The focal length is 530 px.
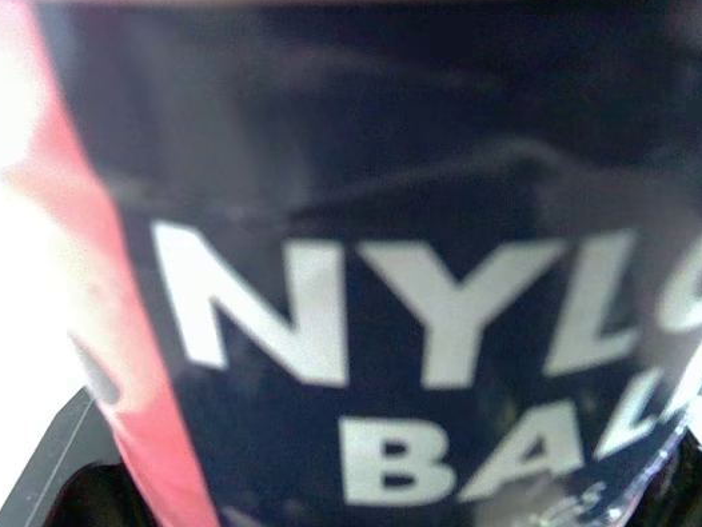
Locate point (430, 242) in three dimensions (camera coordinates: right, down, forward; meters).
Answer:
(0.006, -0.002, 0.039)

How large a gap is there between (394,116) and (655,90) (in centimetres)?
1.8

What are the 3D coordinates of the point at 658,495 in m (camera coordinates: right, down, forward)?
(0.038, 0.028, 0.065)

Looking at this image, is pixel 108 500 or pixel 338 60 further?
pixel 108 500

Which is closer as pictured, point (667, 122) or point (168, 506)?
point (667, 122)

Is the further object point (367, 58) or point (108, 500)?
point (108, 500)

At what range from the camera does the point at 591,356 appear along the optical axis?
1.84 inches

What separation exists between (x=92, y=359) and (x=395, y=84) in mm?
41

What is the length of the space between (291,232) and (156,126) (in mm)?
12

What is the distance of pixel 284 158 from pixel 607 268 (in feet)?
0.088

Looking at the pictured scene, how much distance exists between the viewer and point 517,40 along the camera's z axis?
33 mm

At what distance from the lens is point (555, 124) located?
3.5cm

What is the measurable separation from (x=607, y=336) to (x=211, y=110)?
0.123ft

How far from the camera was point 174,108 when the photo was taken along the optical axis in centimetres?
3.6

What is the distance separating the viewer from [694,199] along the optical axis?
4.0cm

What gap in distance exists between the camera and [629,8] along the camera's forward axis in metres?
0.032

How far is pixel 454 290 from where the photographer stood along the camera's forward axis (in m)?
0.041

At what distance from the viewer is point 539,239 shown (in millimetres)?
39

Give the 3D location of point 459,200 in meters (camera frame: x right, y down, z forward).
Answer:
(0.008, -0.004, 0.037)

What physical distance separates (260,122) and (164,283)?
0.056ft

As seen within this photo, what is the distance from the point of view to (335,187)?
0.037m
